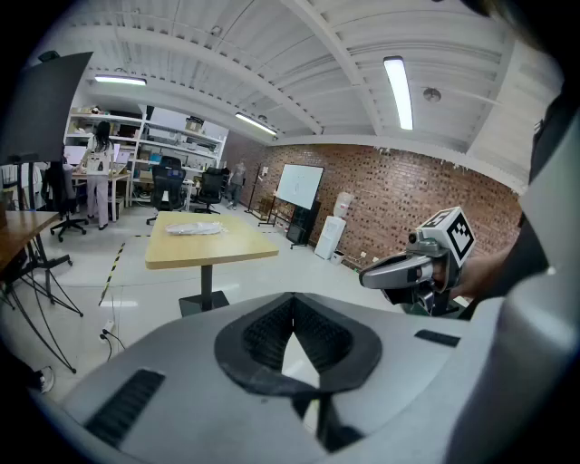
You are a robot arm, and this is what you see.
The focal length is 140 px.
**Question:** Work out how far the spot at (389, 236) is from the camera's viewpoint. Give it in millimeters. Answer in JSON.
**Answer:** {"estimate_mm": 2121}

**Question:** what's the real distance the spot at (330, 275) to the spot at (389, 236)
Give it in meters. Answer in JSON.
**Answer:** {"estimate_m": 1.263}

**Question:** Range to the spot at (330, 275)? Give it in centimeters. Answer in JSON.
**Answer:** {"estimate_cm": 215.1}

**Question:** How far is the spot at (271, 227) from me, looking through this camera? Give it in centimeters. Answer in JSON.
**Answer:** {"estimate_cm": 371.9}

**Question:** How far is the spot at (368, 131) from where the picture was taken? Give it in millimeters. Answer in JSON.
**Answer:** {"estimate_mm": 2358}

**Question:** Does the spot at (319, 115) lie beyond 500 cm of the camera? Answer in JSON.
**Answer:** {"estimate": false}

